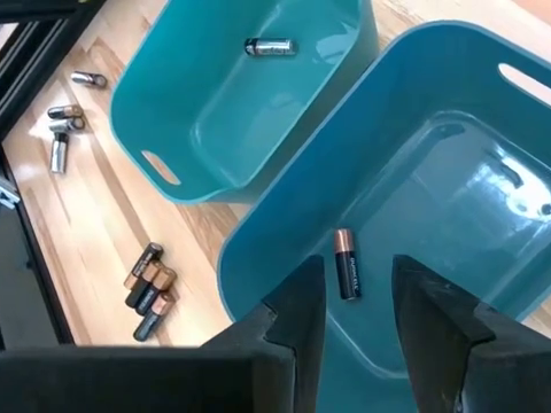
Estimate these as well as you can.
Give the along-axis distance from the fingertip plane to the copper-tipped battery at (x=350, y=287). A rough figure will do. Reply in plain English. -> 130 millimetres along the approach axis.
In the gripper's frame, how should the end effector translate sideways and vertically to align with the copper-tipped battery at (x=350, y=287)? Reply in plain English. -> Shift 10 millimetres right and 86 millimetres down.
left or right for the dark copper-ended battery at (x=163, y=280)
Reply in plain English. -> For the dark copper-ended battery at (x=163, y=280), it's left.
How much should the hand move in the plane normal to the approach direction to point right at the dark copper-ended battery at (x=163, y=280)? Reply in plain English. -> It's 153 millimetres left and 122 millimetres down.
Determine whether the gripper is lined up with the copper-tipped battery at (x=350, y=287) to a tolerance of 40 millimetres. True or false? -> false
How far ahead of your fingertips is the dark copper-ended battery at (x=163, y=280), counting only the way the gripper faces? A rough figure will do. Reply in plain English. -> Around 198 millimetres to go.
